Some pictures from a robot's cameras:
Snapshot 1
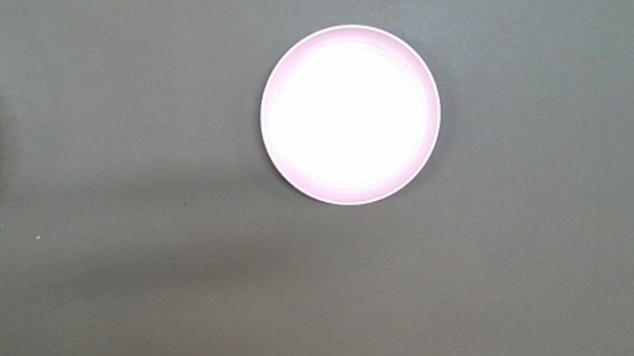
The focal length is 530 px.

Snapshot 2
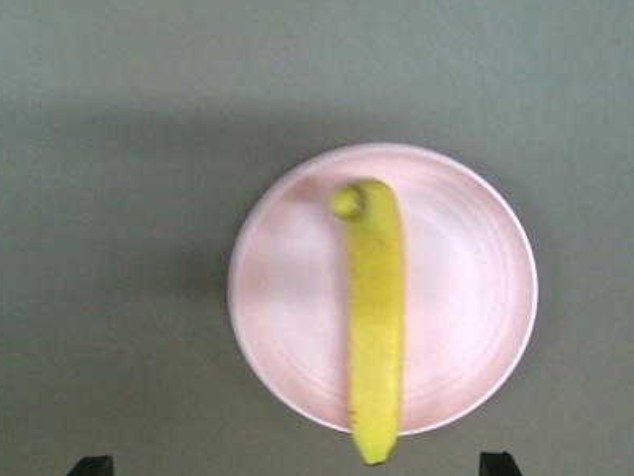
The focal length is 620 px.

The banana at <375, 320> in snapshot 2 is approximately 35 mm in width.
